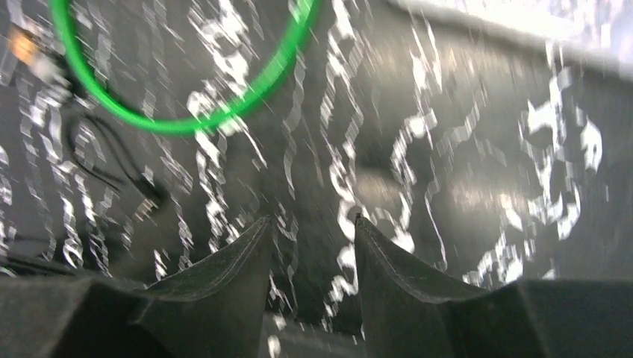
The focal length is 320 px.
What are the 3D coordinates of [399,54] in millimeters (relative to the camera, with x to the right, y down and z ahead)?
(63, -97, 245)

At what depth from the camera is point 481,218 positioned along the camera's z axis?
253 millimetres

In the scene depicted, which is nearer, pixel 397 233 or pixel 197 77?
pixel 397 233

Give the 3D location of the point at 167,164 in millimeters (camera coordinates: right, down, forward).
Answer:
(-152, -18, 329)

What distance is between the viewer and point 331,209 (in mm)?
288

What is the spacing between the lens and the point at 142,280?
14.75 inches

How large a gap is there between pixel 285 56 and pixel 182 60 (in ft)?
0.337

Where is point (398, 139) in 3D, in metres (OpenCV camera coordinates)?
(0.065, -0.035, 0.258)

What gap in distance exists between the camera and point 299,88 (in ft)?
0.894

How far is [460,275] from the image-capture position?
268 millimetres

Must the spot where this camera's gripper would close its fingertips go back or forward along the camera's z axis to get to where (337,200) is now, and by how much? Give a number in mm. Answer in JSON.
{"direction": "forward", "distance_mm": 135}

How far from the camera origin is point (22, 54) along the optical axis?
0.338 m

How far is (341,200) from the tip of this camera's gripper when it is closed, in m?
0.136

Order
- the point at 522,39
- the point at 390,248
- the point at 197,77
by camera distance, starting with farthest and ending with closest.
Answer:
the point at 197,77 → the point at 522,39 → the point at 390,248

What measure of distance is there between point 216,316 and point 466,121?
23.1 centimetres

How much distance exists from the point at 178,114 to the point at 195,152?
0.040 metres

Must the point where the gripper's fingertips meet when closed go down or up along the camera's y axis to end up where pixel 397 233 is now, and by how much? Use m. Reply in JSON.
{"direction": "down", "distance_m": 0.025}

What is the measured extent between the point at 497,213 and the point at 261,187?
20.0 centimetres

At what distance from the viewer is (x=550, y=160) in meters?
0.231

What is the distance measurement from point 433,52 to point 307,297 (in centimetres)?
24.2

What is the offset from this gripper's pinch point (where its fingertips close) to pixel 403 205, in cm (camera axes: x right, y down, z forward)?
(7.4, 0.0, 11.9)

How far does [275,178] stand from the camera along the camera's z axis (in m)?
0.297

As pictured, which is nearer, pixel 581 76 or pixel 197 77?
pixel 581 76

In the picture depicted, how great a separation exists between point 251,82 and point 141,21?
12.7cm

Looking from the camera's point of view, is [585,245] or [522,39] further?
[585,245]

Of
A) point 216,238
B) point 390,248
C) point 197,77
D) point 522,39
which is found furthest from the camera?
point 216,238

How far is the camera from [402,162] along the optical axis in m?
0.261
